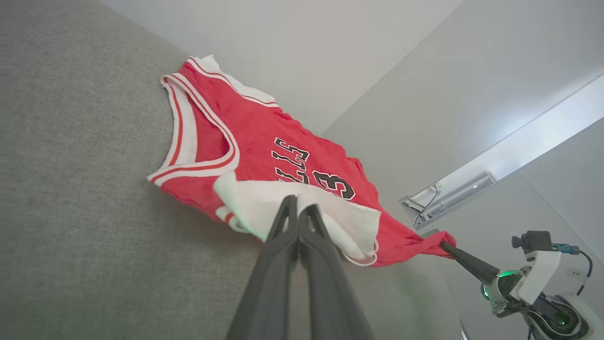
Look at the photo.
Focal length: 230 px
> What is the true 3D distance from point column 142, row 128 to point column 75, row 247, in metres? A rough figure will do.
~0.11 metres
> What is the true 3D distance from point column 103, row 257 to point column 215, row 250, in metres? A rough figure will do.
~0.07 metres
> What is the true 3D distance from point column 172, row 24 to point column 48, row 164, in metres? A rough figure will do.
~0.45 metres
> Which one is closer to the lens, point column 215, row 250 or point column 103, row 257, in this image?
point column 103, row 257
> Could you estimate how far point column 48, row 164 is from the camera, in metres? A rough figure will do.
~0.14 metres
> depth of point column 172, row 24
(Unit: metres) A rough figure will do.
~0.47 metres
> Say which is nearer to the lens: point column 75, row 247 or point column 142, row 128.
point column 75, row 247
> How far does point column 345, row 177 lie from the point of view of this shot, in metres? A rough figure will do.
~0.45 metres
